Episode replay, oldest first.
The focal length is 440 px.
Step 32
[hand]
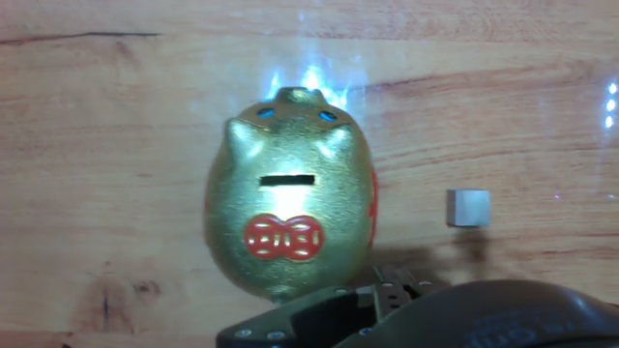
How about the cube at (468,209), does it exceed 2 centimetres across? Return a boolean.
True
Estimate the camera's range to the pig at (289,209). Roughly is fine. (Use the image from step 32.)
Around 28 centimetres.
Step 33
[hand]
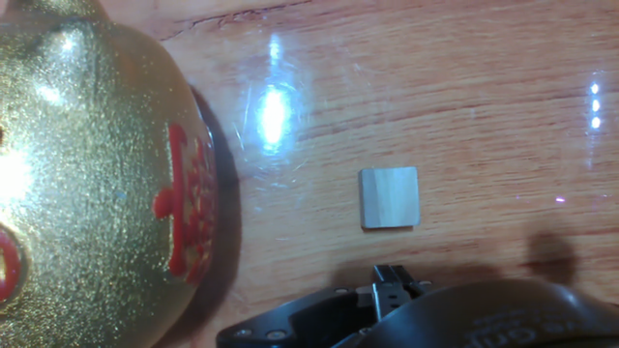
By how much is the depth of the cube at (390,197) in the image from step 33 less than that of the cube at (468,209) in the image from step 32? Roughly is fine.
15 centimetres.
